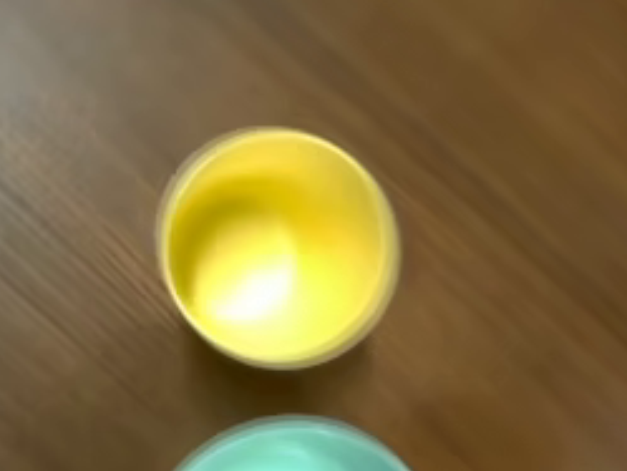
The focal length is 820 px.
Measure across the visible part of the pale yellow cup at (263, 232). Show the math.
Real size ≈ 7.9 cm
Opposite edges: (190, 159), (364, 334)
Size in the image = sqrt((364 - 190)^2 + (334 - 159)^2) = 247 px
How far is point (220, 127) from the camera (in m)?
0.35
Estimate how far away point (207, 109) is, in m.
0.35
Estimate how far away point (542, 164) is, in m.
0.38
